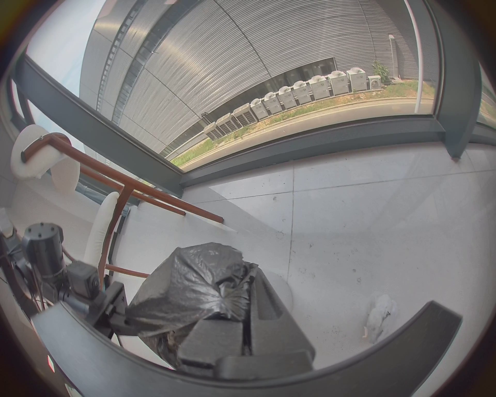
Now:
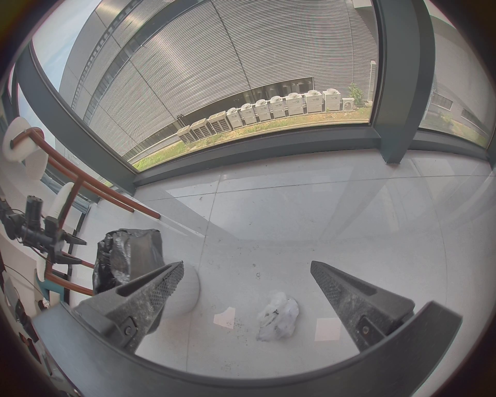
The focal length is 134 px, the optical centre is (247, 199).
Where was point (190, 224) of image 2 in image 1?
[267, 228]
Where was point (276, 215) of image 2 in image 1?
[371, 215]
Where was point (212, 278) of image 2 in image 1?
[306, 288]
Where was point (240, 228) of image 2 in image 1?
[334, 231]
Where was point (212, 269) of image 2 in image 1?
[305, 279]
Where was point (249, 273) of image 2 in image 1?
[350, 279]
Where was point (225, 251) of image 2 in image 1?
[320, 257]
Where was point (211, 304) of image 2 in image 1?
[305, 315]
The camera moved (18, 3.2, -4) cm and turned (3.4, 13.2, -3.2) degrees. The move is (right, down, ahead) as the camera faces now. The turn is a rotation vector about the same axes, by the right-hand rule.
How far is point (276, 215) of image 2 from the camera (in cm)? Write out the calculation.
Match in image 1: (371, 215)
Lens distortion: too large to triangulate
Depth ≈ 39.4 cm
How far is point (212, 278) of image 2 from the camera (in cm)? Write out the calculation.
Match in image 1: (306, 288)
Lens distortion: too large to triangulate
Depth ≈ 36.1 cm
